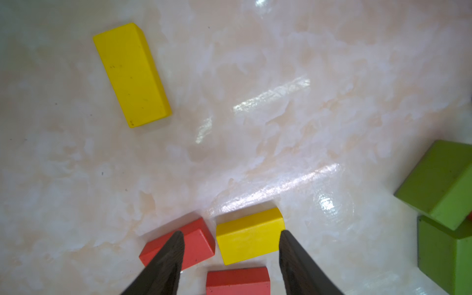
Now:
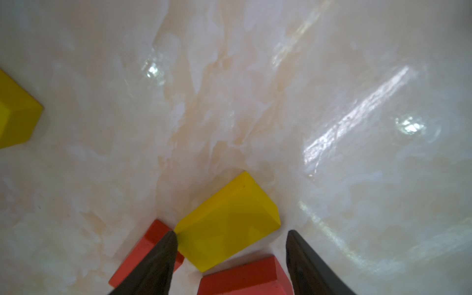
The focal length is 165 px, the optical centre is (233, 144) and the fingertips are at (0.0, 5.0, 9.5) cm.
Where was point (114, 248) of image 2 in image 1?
[147, 229]
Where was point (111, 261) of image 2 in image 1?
[135, 239]
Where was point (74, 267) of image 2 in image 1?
[90, 235]
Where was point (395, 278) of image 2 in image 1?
out of view
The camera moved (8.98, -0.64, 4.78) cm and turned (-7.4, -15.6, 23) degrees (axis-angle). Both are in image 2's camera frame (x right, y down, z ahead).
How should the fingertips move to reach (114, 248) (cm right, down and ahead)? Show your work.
Same point in image 1: (147, 229)
Lens distortion: small
Corrected for the turn = (147, 229) rotated by (7.4, 15.6, -23) degrees = (230, 214)
Shift in x = 230 − 114 = 116 px
Pixels from centre = 230 − 233 = -3 px
Depth = (focal length × move right − pixels from centre × move ahead) ÷ shift = (165 × 8.98 − (-3) × 4.78) ÷ 116 = (1481.7 − (-14.34)) ÷ 116 = 1496.04 ÷ 116 = 12.9 cm
Right of the camera ≈ -9.3 cm
Down from the camera ≈ 7.7 cm
Offset = (right, down, depth) − fingertips = (-9.3, 7.7, 12.9) − (0.0, 5.0, 9.5) = (-9.3, 2.7, 3.4) cm
Between the fingers? no
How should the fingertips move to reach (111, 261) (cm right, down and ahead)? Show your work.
Same point in image 1: (135, 239)
Lens distortion: small
Corrected for the turn = (135, 239) rotated by (7.4, 15.6, -23) degrees = (225, 224)
Shift in x = 225 − 111 = 114 px
Pixels from centre = 225 − 233 = -8 px
Depth = (focal length × move right − pixels from centre × move ahead) ÷ shift = (165 × 8.98 − (-8) × 4.78) ÷ 114 = (1481.7 − (-38.24)) ÷ 114 = 1519.94 ÷ 114 = 13.3 cm
Right of the camera ≈ -9.8 cm
Down from the camera ≈ 8.8 cm
Offset = (right, down, depth) − fingertips = (-9.8, 8.8, 13.3) − (0.0, 5.0, 9.5) = (-9.8, 3.8, 3.8) cm
Between the fingers? no
